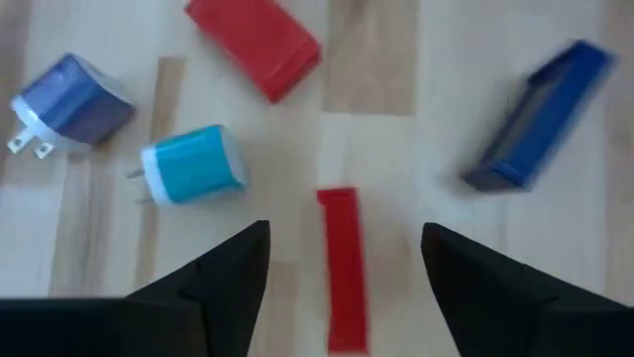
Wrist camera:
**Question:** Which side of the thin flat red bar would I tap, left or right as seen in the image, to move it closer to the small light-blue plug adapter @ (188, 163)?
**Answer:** right

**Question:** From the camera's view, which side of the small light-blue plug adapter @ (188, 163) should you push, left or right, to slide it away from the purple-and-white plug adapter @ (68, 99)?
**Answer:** left

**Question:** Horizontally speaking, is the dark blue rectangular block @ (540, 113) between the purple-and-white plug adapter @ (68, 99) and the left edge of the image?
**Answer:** no

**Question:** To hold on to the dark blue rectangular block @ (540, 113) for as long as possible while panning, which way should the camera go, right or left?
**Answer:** right

